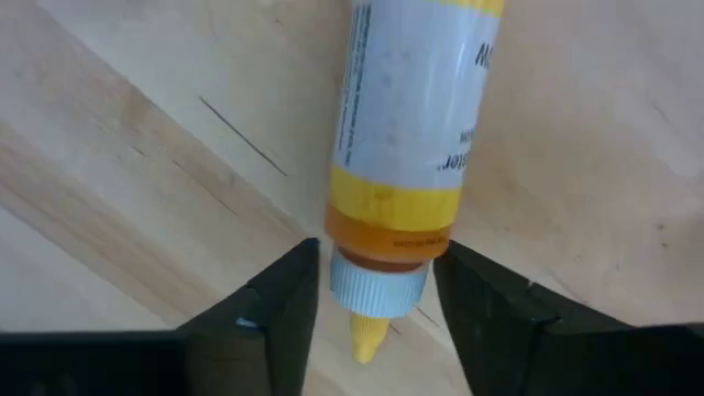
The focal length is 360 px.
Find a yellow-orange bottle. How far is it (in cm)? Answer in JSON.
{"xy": [421, 40], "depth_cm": 6.8}
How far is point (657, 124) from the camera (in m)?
0.097
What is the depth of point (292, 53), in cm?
10.3
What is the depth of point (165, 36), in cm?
10.6
